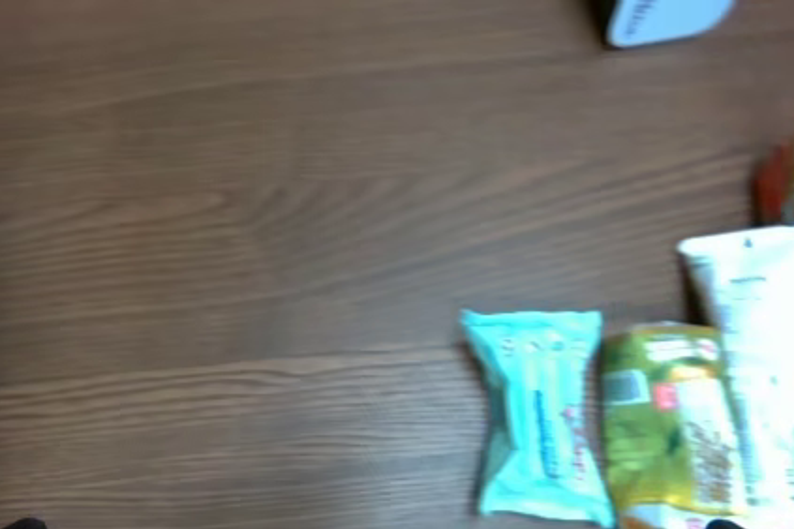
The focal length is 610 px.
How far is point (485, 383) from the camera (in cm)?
38.6
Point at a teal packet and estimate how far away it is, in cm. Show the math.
Location: (534, 346)
Opposite edges: (531, 312), (543, 516)
Size in the image = sqrt((543 - 531)^2 + (516 - 312)^2) = 204 px
Physical size: about 12.0 cm
Depth = focal length * physical size / size in the image = 610 * 12.0 / 204 = 35.9 cm
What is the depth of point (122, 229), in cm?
41.4
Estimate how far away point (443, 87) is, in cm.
44.8
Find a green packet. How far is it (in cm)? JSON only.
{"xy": [671, 441], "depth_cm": 34.8}
